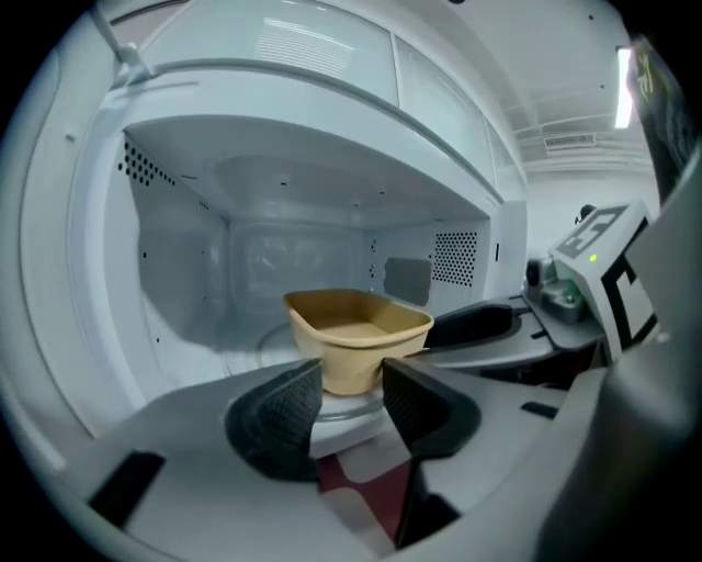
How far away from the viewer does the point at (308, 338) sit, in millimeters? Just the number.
104
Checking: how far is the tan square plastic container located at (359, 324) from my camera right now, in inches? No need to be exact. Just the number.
7
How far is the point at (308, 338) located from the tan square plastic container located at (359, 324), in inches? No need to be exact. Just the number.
4
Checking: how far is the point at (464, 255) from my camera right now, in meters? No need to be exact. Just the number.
0.18
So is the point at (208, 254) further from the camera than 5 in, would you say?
yes
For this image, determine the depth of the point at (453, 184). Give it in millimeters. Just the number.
103
